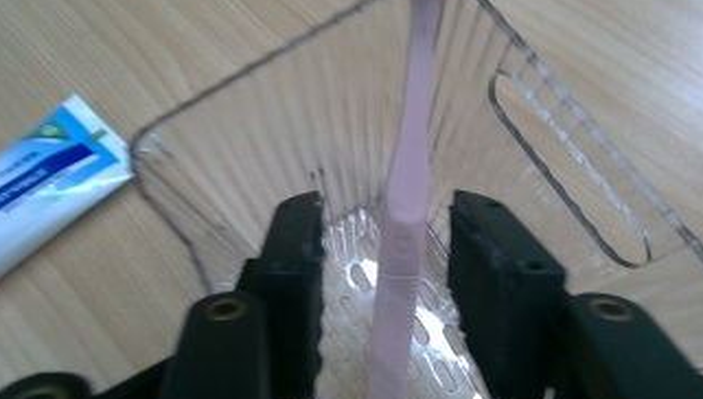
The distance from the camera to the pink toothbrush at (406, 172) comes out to 11 cm.
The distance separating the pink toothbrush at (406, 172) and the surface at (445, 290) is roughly 10 cm.
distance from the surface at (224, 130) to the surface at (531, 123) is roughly 16 cm
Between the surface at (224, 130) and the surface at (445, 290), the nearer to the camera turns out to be the surface at (224, 130).
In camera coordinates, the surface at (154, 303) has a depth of 20 cm.
